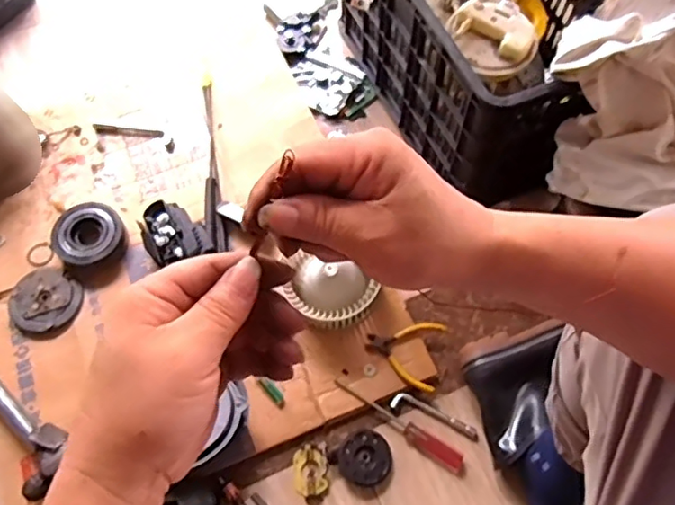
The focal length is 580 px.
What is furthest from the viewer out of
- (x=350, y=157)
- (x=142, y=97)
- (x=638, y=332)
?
(x=142, y=97)

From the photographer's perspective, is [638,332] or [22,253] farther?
[22,253]

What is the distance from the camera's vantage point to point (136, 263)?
0.89m

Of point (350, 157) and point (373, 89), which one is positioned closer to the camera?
point (350, 157)

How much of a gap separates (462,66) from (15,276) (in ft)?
2.41

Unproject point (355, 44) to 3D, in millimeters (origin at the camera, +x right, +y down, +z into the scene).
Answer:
(33, -396, 1106)

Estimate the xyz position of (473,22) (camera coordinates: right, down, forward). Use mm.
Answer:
(180, -303, 766)

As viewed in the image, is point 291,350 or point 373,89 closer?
point 291,350

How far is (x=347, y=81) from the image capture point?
104.1 cm

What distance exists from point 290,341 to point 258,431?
531 mm

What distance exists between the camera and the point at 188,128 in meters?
1.01

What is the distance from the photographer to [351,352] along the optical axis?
0.83 m

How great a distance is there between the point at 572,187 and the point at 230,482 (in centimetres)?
58.5

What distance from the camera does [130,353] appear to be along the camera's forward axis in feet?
0.83

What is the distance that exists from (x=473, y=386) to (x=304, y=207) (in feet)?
1.89

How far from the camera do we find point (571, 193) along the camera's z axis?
0.76 m

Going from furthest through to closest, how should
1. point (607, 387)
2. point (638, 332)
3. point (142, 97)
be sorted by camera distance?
point (142, 97)
point (607, 387)
point (638, 332)

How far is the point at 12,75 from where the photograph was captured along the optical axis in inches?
43.42

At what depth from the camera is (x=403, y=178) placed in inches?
11.02

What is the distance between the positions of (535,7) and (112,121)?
2.541ft

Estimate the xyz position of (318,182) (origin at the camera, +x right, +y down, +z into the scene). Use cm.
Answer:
(-0.9, -3.4, 28.5)

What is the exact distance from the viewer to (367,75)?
1.06 metres

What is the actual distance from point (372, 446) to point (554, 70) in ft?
1.73
